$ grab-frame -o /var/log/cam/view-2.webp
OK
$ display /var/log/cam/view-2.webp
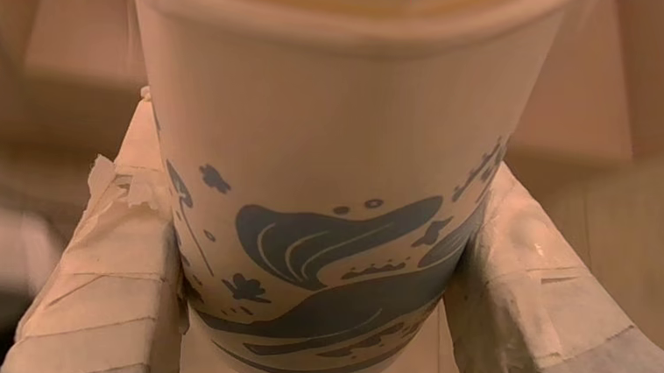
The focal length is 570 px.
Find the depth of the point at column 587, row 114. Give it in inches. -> Roughly 32.5 in.
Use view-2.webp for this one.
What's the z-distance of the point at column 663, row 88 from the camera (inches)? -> Roughly 31.3 in.
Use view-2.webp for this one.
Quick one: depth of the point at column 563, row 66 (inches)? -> Roughly 32.5 in.
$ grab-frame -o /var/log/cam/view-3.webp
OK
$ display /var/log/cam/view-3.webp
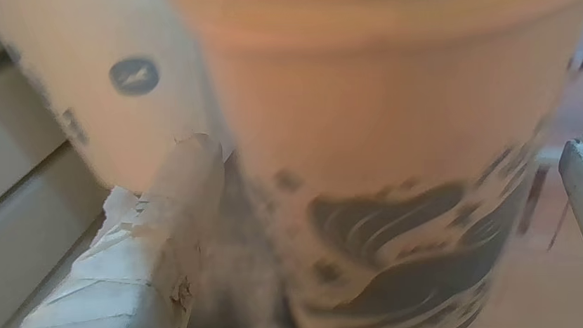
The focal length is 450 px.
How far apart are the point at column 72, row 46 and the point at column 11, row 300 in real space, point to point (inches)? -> Roughly 5.3 in.
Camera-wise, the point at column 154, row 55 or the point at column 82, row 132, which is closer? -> The point at column 154, row 55.
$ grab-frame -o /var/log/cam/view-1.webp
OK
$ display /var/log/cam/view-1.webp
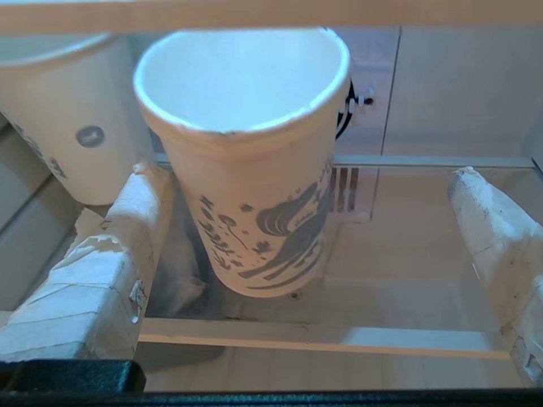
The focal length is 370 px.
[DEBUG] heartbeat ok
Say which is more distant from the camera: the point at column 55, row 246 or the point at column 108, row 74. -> The point at column 55, row 246.
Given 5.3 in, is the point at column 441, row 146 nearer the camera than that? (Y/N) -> N.
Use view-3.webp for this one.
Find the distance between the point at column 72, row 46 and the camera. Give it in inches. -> Roughly 6.6 in.
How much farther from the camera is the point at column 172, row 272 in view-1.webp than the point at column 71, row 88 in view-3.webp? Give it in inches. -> 3.2 in.
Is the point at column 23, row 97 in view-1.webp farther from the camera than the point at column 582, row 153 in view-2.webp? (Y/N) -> N.
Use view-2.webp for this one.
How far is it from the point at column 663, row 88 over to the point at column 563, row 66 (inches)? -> Roughly 4.8 in.
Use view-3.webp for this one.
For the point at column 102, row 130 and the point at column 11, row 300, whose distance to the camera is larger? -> The point at column 11, row 300.
